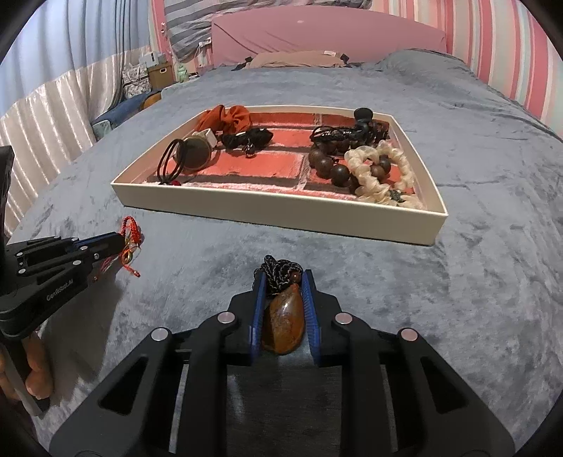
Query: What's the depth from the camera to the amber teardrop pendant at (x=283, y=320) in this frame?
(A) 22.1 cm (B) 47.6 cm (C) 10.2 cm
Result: (C)
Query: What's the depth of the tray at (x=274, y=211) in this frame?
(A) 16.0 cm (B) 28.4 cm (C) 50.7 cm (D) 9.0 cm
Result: (A)
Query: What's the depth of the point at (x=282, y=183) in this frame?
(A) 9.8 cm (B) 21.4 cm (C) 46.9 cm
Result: (B)
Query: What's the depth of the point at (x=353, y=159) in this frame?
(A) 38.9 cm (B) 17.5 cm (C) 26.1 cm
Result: (B)
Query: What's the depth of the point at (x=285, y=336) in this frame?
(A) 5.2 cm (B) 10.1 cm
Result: (B)
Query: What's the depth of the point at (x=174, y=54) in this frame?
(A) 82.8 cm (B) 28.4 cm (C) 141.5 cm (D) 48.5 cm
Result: (C)
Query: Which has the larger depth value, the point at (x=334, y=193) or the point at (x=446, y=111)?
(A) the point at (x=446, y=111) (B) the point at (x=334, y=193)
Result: (A)
